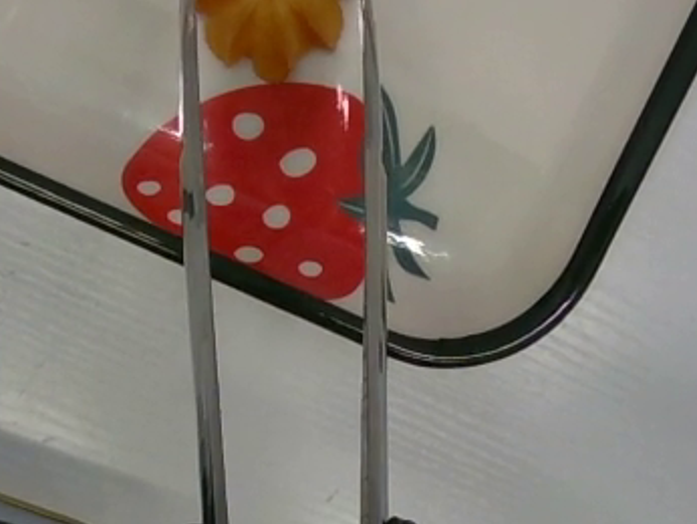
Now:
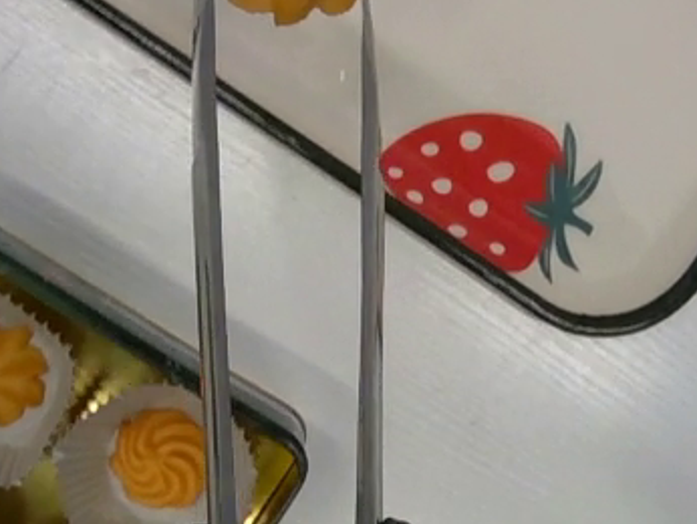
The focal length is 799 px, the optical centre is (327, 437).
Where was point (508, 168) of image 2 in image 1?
[307, 156]
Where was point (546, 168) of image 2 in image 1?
[359, 148]
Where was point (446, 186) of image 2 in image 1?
[226, 195]
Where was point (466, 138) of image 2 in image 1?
[241, 123]
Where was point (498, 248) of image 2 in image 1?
[311, 269]
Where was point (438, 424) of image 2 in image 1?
[283, 509]
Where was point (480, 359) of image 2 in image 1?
[322, 417]
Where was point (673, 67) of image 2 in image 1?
out of view
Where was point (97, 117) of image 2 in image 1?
out of view
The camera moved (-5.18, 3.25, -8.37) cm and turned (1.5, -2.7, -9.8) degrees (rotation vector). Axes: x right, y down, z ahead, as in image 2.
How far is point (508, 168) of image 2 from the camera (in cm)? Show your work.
Match in image 1: (307, 156)
Lens distortion: small
Corrected for the turn = (307, 156) rotated by (-1.5, 2.7, 9.8) degrees = (390, 183)
Shift in x = 390 - 508 = -118 px
Pixels from centre = 390 - 327 = 63 px
Depth = (focal length * move right - pixels from centre * move ahead) / shift = (799 * (-5.18) - 63 * (-8.37)) / (-118) = (-4138.82 - (-527.31)) / (-118) = -3611.51 / (-118) = 30.6 cm
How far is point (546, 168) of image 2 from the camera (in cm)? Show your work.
Match in image 1: (359, 148)
Lens distortion: small
Corrected for the turn = (359, 148) rotated by (-1.5, 2.7, 9.8) degrees = (443, 183)
Shift in x = 443 - 546 = -103 px
Pixels from centre = 443 - 327 = 116 px
Depth = (focal length * move right - pixels from centre * move ahead) / shift = (799 * (-5.18) - 116 * (-8.37)) / (-103) = (-4138.82 - (-970.92)) / (-103) = -3167.9 / (-103) = 30.8 cm
